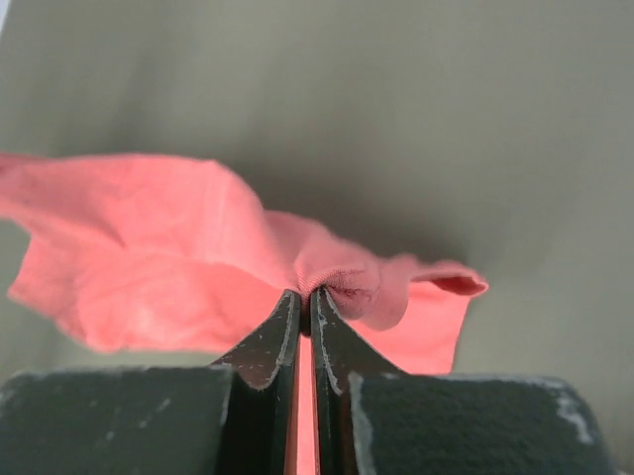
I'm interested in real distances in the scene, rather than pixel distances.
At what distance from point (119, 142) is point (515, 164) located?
461 mm

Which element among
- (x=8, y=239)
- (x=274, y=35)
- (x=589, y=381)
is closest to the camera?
(x=589, y=381)

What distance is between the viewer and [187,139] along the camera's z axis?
0.463 m

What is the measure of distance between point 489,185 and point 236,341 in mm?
314

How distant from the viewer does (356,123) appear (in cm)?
40.9

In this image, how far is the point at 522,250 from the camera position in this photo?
36.4 centimetres

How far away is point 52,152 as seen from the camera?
0.520 m

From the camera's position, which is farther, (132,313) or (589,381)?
(132,313)

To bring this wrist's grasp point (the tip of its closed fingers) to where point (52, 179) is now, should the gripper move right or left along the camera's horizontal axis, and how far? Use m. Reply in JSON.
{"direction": "left", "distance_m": 0.219}

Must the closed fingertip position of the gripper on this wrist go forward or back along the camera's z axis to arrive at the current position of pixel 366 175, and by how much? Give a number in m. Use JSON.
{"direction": "forward", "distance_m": 0.256}

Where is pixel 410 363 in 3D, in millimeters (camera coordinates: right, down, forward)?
(93, 122, 385)

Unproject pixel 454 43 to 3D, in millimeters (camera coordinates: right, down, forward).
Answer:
(137, -198, 385)

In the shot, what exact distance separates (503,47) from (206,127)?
327 mm

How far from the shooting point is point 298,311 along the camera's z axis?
0.117m

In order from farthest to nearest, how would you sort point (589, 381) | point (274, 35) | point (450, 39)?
point (274, 35) > point (450, 39) > point (589, 381)

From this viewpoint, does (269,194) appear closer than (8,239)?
Yes

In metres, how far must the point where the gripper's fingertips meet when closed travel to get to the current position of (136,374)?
0.116

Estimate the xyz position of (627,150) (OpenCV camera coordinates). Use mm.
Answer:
(278, -81, 344)

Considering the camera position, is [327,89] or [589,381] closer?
[589,381]

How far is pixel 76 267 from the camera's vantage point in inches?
19.21

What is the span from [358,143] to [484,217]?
0.147 metres

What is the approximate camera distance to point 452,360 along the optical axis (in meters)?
0.376

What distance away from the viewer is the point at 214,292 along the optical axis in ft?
1.457

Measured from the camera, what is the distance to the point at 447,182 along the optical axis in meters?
0.383

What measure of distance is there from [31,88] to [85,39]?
10.9cm

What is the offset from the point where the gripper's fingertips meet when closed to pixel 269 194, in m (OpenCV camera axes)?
(-0.049, -0.072, 0.284)

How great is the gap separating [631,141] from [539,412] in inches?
16.55
